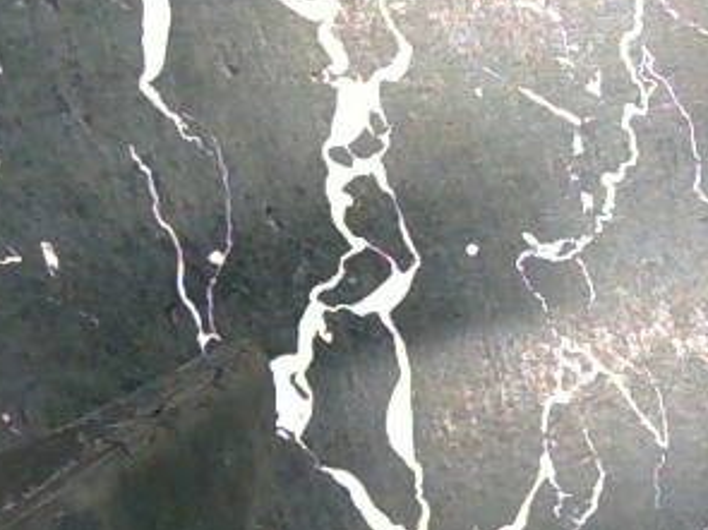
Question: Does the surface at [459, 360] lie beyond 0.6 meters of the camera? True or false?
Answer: False.

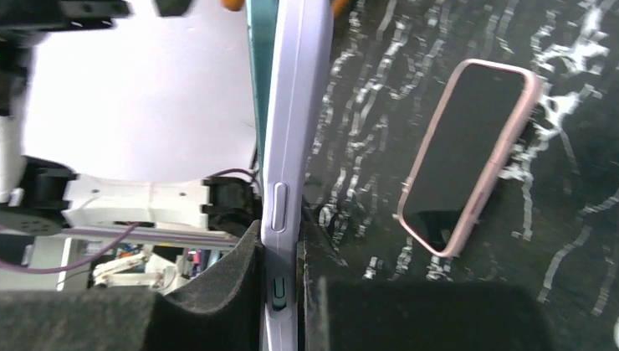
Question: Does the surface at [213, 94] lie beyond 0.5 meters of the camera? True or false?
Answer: True.

